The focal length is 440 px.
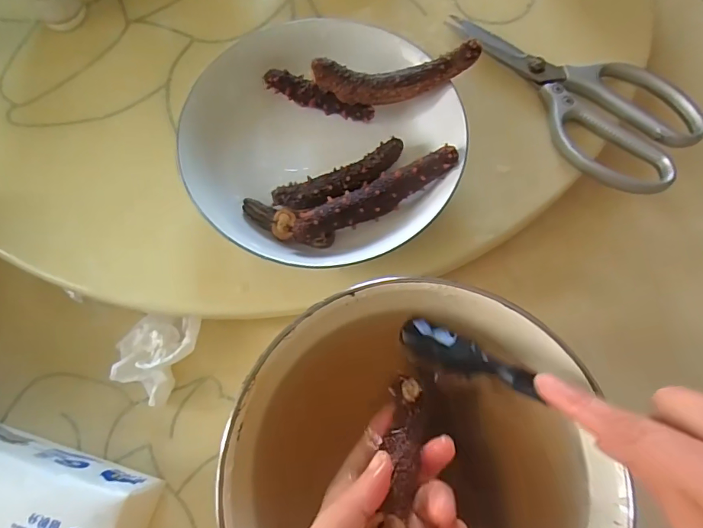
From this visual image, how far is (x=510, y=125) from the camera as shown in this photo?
0.330 m

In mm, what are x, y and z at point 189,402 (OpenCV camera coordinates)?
(-114, 97, 309)

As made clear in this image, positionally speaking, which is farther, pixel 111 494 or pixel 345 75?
pixel 345 75

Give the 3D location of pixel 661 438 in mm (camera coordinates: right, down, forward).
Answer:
(128, 72, 180)

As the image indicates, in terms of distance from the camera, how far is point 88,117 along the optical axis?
0.340m

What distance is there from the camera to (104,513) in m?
0.239

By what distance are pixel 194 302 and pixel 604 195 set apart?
1.047ft

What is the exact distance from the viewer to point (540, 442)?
0.261 m

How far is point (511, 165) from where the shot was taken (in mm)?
321

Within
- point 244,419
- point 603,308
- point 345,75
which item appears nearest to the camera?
point 244,419

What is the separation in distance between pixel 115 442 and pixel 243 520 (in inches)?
5.28

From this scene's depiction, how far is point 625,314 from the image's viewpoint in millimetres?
329

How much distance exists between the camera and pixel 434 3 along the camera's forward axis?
0.370m

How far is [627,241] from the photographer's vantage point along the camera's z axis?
34.2cm

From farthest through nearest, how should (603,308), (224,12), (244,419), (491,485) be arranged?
(224,12)
(603,308)
(491,485)
(244,419)

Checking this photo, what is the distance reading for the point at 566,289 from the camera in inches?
13.10

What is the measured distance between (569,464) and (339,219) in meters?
0.195

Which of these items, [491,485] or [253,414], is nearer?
[253,414]

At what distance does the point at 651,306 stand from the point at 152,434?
378 millimetres

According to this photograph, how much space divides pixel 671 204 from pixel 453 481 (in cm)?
28.0

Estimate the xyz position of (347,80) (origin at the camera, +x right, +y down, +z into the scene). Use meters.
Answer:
(-0.003, -0.123, 0.294)

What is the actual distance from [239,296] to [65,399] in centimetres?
14.8

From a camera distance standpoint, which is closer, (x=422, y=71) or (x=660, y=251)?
(x=422, y=71)
